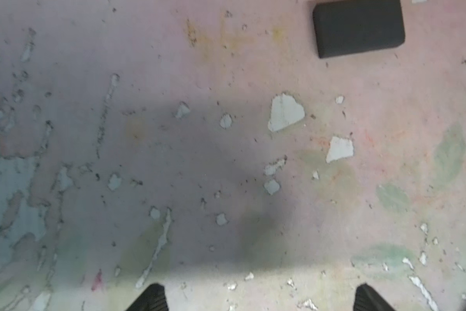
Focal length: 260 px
What forward advance puts the fingertips level with the table cover located at <17, 9>, in centimetres? Digits only. 7.9
Is the table cover located at <17, 9> leftwards compared to the claw? Yes.
To aim the TCP right at the table cover located at <17, 9>, is that up or down in the image? up
